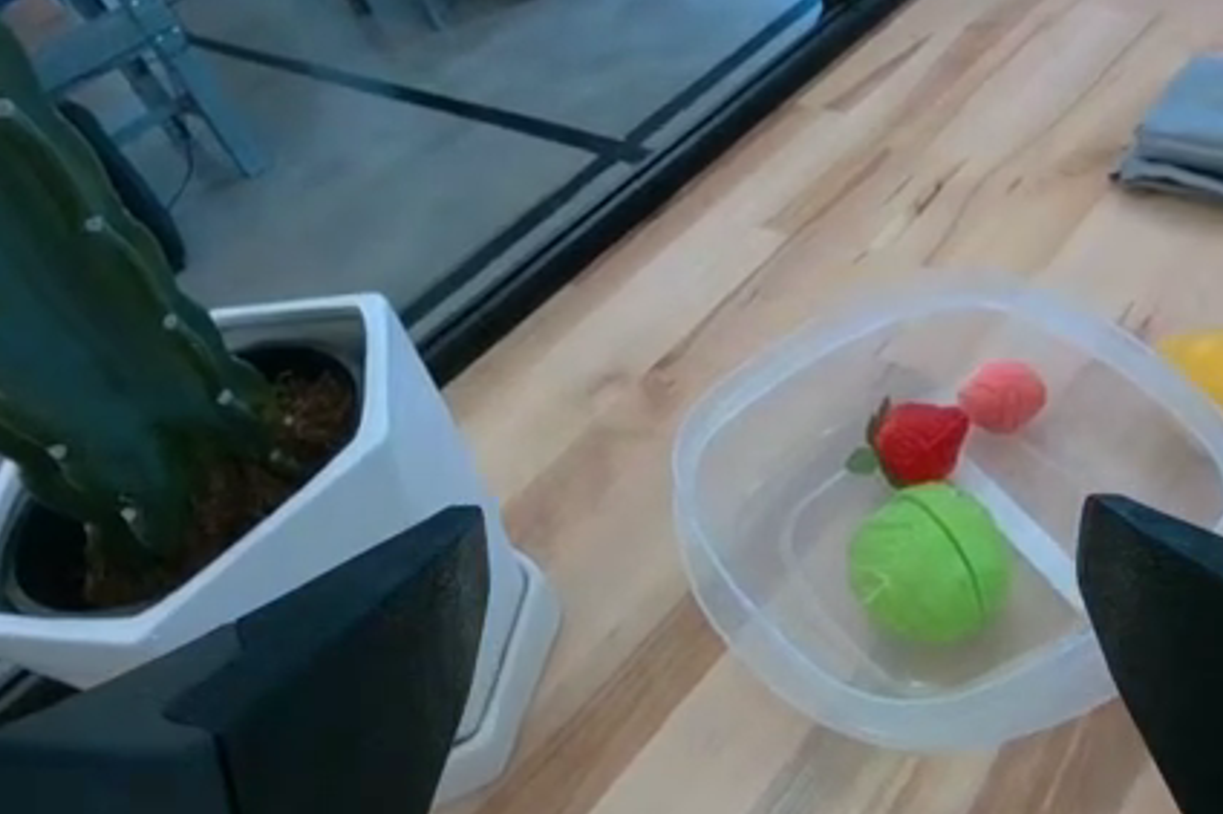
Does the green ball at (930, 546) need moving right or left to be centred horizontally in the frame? Left.
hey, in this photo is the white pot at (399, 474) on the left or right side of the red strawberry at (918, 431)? Left.
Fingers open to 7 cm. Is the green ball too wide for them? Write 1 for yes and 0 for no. 0
